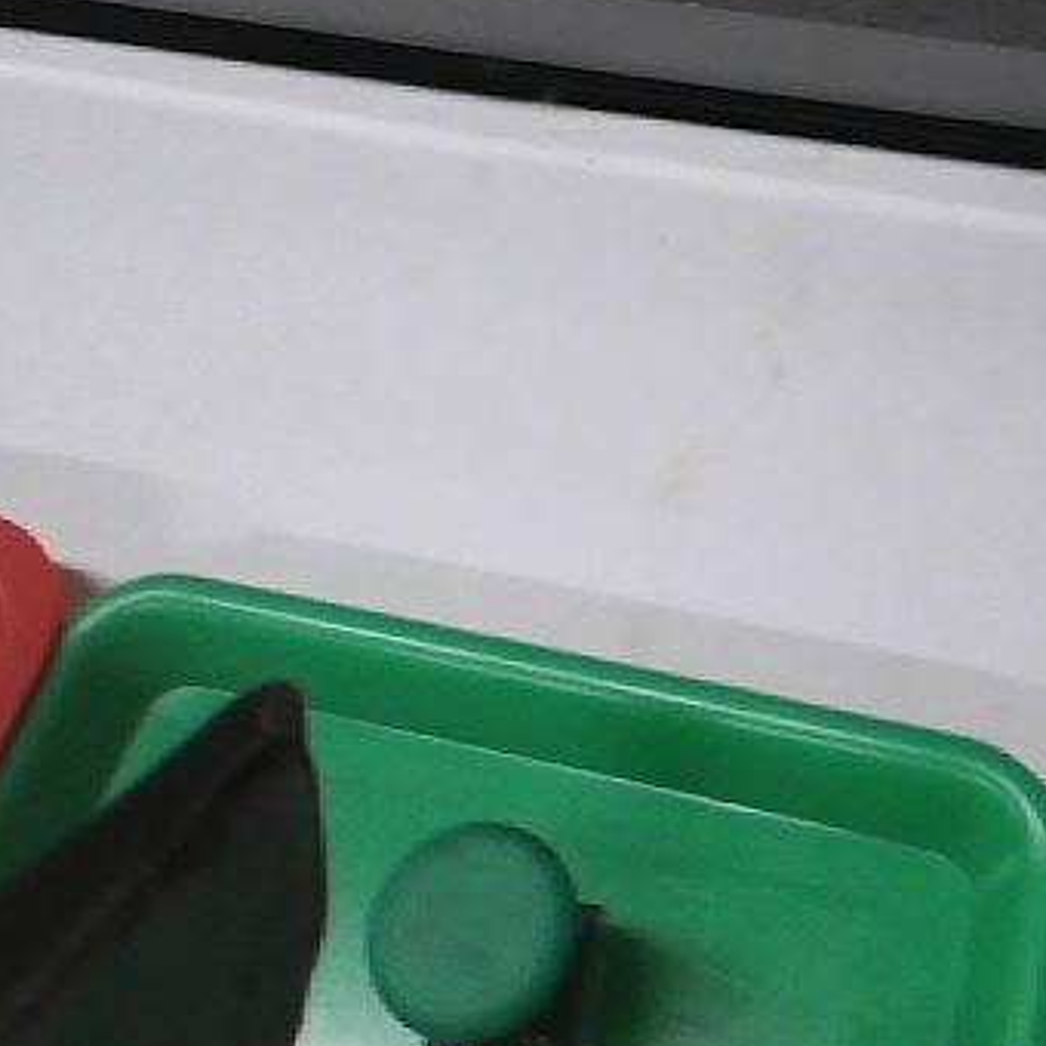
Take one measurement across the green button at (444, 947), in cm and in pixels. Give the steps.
True size ≈ 4.0 cm
Edge pixels: (366, 929), (578, 980)
Size in pixels = √((578 − 366)² + (980 − 929)²) = 218 px
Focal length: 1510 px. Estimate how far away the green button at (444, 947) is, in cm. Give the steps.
Depth = focal length × true size ÷ size in pixels = 1510 × 4.0 ÷ 218 = 27.7 cm
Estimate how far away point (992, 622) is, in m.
0.383
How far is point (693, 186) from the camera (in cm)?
46.8
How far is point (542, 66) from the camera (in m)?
0.492
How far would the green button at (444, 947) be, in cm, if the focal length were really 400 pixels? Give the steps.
Depth = focal length × true size ÷ size in pixels = 400 × 4.0 ÷ 218 = 7.3 cm
